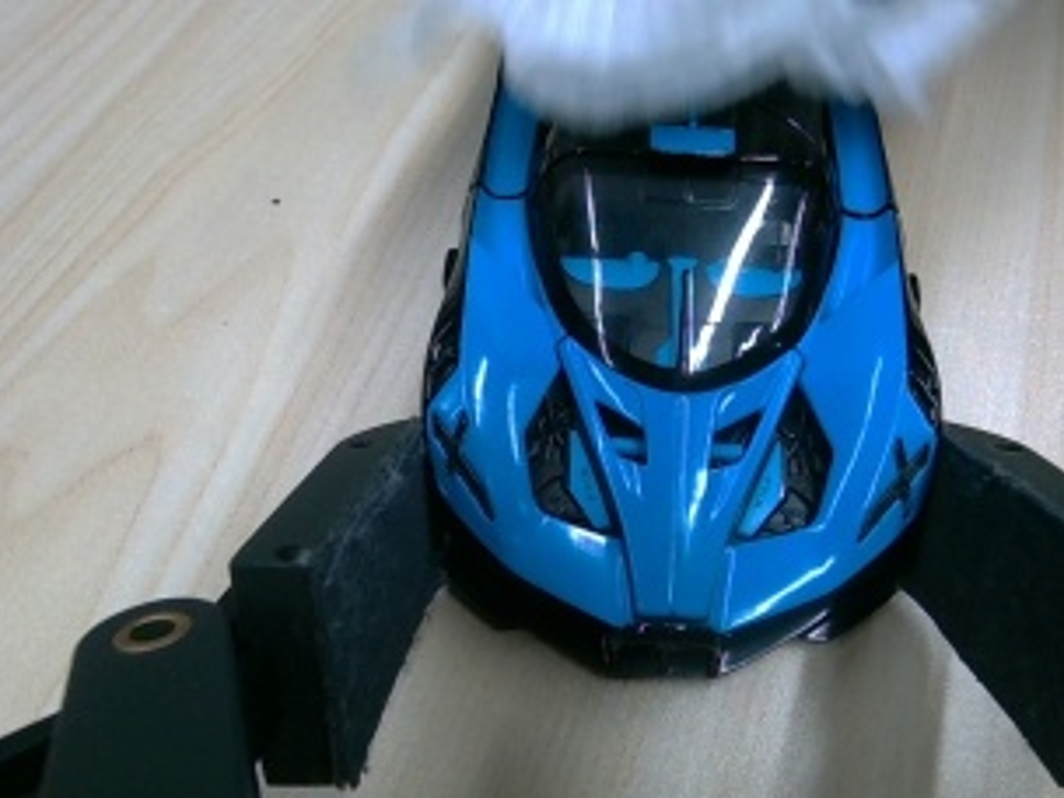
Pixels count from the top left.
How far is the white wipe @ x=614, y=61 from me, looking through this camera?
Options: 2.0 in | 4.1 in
4.1 in
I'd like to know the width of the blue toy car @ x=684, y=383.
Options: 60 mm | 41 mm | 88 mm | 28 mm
60 mm
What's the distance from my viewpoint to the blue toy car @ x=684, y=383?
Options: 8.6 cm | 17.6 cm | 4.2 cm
8.6 cm
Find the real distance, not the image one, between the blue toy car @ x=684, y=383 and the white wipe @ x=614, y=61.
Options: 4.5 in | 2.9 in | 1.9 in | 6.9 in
1.9 in
